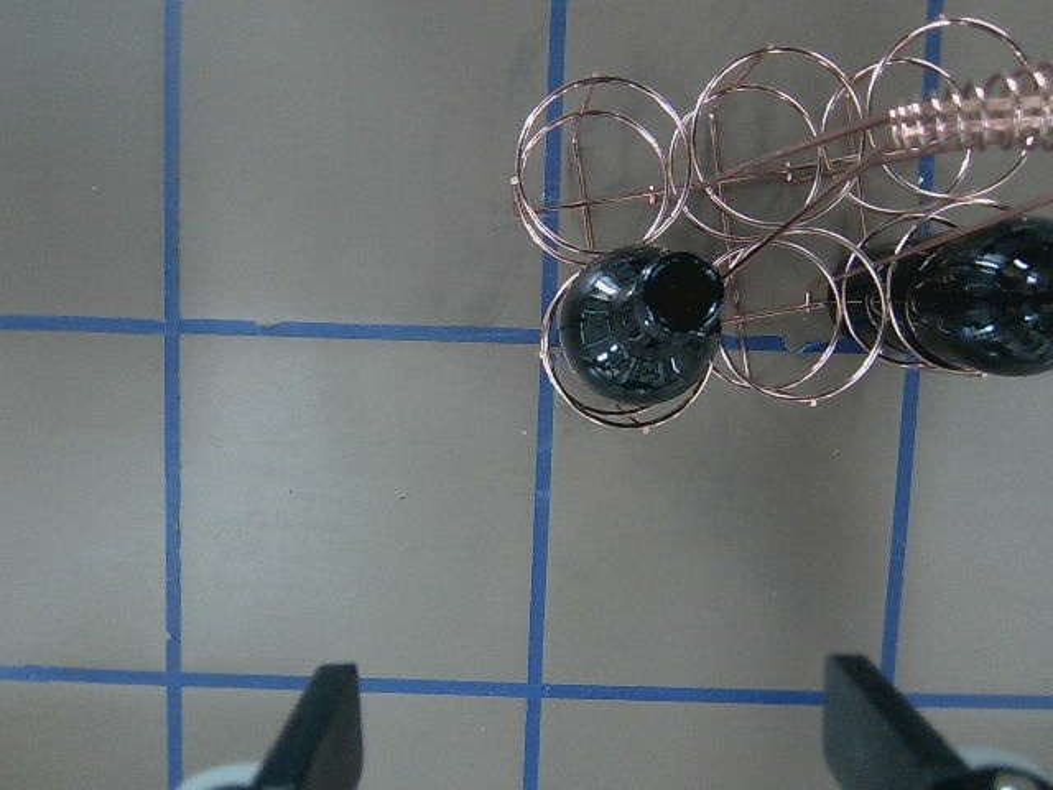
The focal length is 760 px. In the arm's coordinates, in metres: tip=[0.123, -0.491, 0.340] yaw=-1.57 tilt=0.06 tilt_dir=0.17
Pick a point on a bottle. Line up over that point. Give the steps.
Bottle: at (642, 311)
Where the gripper would land: (556, 464)
Gap right in the image ≈ 0.023 m
Gap up in the image ≈ 0.082 m
Image right, in the arm's axes = (cos(yaw), sin(yaw)) = (cos(-1.57), sin(-1.57)) = (0.001, -1.000)
Image up, in the arm's axes = (-sin(yaw), cos(yaw)) = (1.000, 0.001)
Move = gap right * image right + gap up * image up = 0.023 * (0.001, -1.000) + 0.082 * (1.000, 0.001) = (0.082, -0.023) m
Target = tip + move = (0.123, -0.491) + (0.082, -0.023) = (0.205, -0.514) m
Length of the move = sqrt(0.082^2 + (-0.023)^2) = 0.085 m
Lined up to begin with (within 0.02 m)? 0.085 >= 0.02, so no
